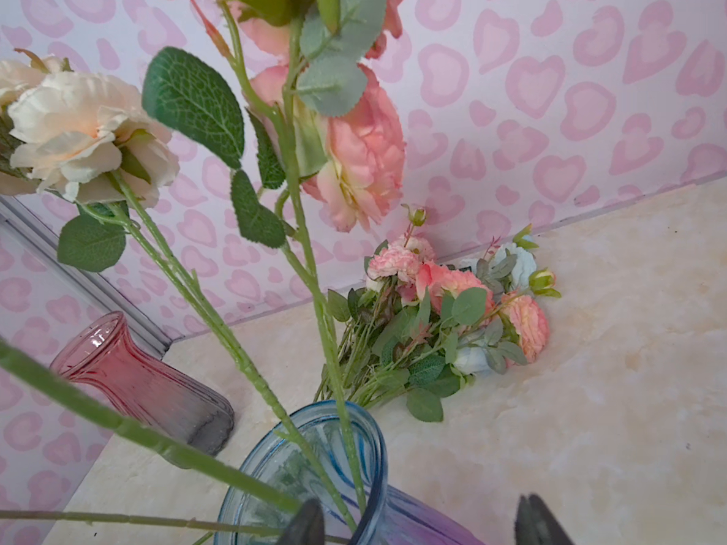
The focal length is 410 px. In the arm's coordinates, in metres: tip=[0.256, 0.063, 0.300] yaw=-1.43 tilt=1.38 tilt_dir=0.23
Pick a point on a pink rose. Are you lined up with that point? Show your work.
Pink rose: pixel (525, 315)
Going straight down, the gripper lands: below the image
Error right in the image ≈ 0.024 m
Error up in the image ≈ 0.281 m
Image right, in the arm's axes = (cos(yaw), sin(yaw)) = (cos(-1.43), sin(-1.43)) = (0.140, -0.990)
Image up, in the arm's axes = (-sin(yaw), cos(yaw)) = (0.990, 0.140)
Move = error right × image right + error up × image up = 0.024 × (0.140, -0.990) + 0.281 × (0.990, 0.140) = (0.282, 0.016) m
New position = tip + move = (0.256, 0.063) + (0.282, 0.016) = (0.538, 0.079) m
Length of the move = √(0.282² + 0.016²) = 0.282 m
Lined up (within 0.02 m)? 0.282 ≥ 0.02, so no
